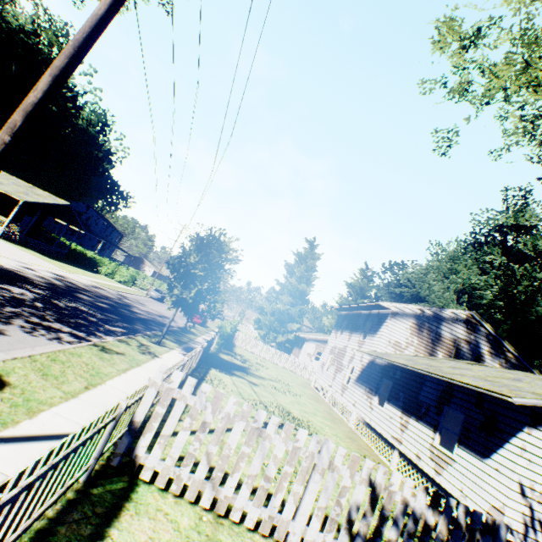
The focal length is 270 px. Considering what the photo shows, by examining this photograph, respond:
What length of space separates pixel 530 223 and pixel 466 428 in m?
31.9

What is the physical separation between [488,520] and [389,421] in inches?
358

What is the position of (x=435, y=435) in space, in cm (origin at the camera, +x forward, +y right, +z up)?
(1080, 656, -656)

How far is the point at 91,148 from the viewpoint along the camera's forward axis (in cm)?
7144

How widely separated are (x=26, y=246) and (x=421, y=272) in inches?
1888

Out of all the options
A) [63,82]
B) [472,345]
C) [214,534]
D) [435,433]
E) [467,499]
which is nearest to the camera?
[63,82]

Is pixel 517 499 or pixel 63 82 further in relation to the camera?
pixel 517 499

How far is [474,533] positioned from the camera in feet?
17.0

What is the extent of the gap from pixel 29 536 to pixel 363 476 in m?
5.08

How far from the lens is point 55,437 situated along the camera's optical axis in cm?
480

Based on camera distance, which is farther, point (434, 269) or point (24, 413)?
point (434, 269)

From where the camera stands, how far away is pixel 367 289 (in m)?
48.2

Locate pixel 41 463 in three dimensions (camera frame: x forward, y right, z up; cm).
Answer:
(281, -238, -200)

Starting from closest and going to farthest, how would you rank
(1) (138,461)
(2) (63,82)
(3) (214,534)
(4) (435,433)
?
(2) (63,82)
(3) (214,534)
(1) (138,461)
(4) (435,433)

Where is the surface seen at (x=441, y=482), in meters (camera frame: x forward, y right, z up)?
(9.59, 6.04, -7.48)

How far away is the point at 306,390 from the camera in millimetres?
23078

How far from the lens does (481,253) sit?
35.0 m

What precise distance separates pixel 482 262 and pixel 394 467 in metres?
31.6

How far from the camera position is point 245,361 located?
75.2ft

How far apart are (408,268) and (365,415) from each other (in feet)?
89.4

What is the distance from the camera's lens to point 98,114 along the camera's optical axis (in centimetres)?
7206

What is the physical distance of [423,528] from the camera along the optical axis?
512 centimetres

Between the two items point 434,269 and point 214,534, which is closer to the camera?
point 214,534
